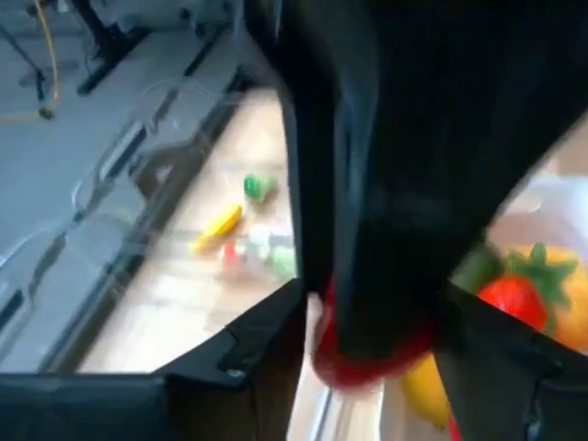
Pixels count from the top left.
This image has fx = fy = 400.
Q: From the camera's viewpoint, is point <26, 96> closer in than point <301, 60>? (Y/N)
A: N
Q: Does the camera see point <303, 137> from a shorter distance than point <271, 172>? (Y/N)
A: Y
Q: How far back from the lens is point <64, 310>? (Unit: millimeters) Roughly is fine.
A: 365 millimeters
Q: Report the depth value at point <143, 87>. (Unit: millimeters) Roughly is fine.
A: 2470 millimeters
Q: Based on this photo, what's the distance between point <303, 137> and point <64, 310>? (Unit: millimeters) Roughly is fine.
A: 346 millimeters
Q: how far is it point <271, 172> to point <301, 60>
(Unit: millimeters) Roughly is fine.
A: 349 millimeters
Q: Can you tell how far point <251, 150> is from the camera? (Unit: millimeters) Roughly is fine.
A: 478 millimeters
